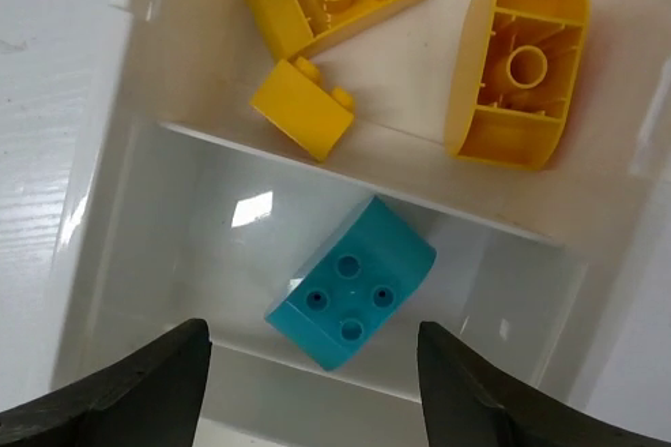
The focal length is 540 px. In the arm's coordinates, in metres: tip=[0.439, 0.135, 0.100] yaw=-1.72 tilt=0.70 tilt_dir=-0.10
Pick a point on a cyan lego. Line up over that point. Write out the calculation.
Cyan lego: pixel (369, 267)
Where the gripper would land: (320, 302)
Gap right in the picture ≈ 0.016 m
Gap up in the picture ≈ 0.013 m
Picture right, in the arm's axes = (cos(yaw), sin(yaw)) = (cos(-1.72), sin(-1.72)) = (-0.149, -0.989)
Picture up, in the arm's axes = (-sin(yaw), cos(yaw)) = (0.989, -0.149)
Move = gap right · picture right + gap up · picture up = 0.016 · (-0.149, -0.989) + 0.013 · (0.989, -0.149) = (0.010, -0.018) m
Goal = tip + move = (0.439, 0.135) + (0.010, -0.018) = (0.449, 0.117) m
Length of the move = √(0.010² + (-0.018)²) = 0.021 m
Lined up before moving (within 0.02 m)? 0.021 ≥ 0.02, so no
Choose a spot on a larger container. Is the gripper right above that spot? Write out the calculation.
Larger container: pixel (198, 210)
Where the gripper would land: (320, 302)
Gap right in the picture ≈ -0.054 m
Gap up in the picture ≈ 0.029 m
Picture right, in the arm's axes = (cos(yaw), sin(yaw)) = (cos(-1.72), sin(-1.72)) = (-0.149, -0.989)
Picture up, in the arm's axes = (-sin(yaw), cos(yaw)) = (0.989, -0.149)
Move = gap right · picture right + gap up · picture up = -0.054 · (-0.149, -0.989) + 0.029 · (0.989, -0.149) = (0.037, 0.049) m
Goal = tip + move = (0.439, 0.135) + (0.037, 0.049) = (0.476, 0.184) m
Length of the move = √(0.037² + 0.049²) = 0.061 m
Lined up (within 0.02 m)? 0.061 ≥ 0.02, so no
